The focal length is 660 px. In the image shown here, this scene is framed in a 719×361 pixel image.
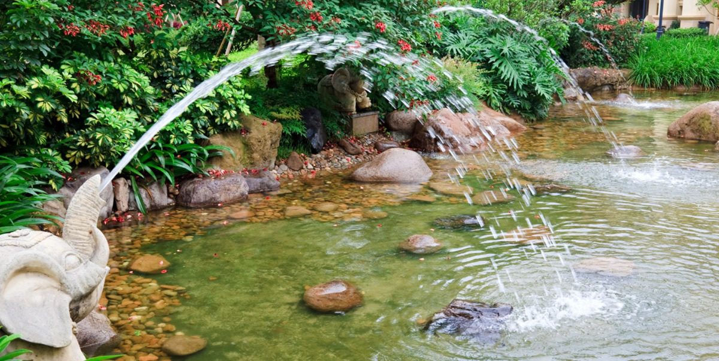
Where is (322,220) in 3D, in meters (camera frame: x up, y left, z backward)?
(-0.49, 0.44, -7.90)

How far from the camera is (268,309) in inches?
217

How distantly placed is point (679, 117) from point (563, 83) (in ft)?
19.2

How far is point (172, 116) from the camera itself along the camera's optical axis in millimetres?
8539

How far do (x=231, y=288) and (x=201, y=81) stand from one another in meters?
4.35

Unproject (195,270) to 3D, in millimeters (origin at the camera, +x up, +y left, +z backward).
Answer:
(-871, 1593, -6391)

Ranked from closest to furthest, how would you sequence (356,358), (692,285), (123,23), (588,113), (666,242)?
1. (356,358)
2. (692,285)
3. (666,242)
4. (123,23)
5. (588,113)

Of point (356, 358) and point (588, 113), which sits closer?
point (356, 358)

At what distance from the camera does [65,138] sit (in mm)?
7855

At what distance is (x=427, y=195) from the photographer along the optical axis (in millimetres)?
9000

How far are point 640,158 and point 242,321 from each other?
27.4 ft

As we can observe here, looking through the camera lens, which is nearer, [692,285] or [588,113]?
[692,285]

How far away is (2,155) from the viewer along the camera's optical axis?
7.35 metres

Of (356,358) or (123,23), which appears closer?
(356,358)

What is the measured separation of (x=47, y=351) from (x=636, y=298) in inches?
176

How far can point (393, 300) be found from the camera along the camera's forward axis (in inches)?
222

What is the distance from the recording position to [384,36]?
9883 mm

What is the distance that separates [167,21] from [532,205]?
6294 mm

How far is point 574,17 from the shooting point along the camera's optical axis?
19844 mm

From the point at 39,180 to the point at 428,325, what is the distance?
15.6ft

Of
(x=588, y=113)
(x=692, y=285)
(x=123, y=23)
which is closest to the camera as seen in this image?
(x=692, y=285)

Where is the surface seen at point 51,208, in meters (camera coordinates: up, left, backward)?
(-0.31, 3.37, -7.20)

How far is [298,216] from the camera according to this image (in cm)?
805
